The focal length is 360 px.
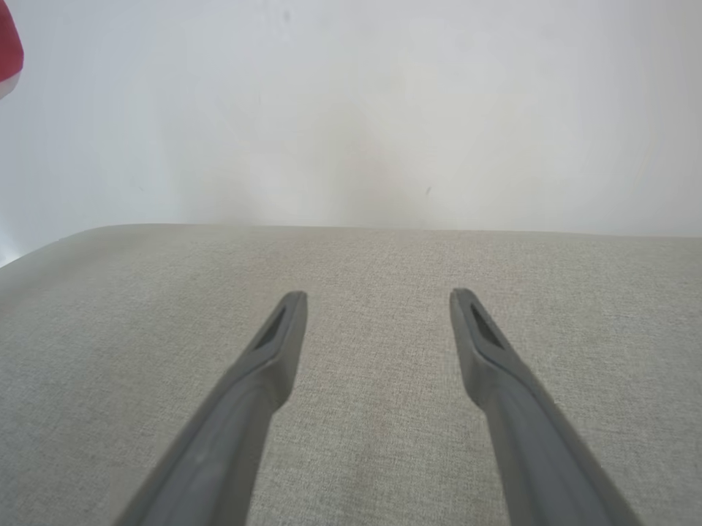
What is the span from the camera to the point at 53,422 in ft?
0.758

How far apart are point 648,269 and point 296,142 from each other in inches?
19.52

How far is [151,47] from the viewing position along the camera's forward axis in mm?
599

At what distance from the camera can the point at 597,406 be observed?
0.168m

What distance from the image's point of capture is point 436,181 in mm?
534

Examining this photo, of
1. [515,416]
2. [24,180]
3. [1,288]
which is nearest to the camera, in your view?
[515,416]

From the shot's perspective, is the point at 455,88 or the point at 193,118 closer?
the point at 455,88

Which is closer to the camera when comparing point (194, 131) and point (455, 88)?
point (455, 88)

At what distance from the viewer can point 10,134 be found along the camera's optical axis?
0.797 metres

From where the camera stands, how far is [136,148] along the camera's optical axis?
69.9 centimetres

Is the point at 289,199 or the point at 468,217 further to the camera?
the point at 289,199

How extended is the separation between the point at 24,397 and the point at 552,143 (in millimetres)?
586

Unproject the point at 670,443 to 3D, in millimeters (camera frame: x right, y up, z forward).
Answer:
(152, -85, 145)

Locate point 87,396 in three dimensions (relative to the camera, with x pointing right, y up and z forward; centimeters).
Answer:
(-17.3, -8.8, 24.4)

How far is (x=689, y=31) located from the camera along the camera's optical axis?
14.06 inches

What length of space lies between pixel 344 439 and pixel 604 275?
239mm

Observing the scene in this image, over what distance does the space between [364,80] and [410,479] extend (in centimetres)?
49.6

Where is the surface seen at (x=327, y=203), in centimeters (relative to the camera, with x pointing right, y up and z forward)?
(-3.7, 9.9, 61.4)

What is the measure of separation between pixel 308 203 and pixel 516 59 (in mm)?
367

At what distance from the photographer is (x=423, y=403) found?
0.190 m

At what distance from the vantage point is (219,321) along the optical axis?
0.288m

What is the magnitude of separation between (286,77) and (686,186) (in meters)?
0.564

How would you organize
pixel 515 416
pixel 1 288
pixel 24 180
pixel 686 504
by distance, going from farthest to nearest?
pixel 24 180 → pixel 1 288 → pixel 686 504 → pixel 515 416
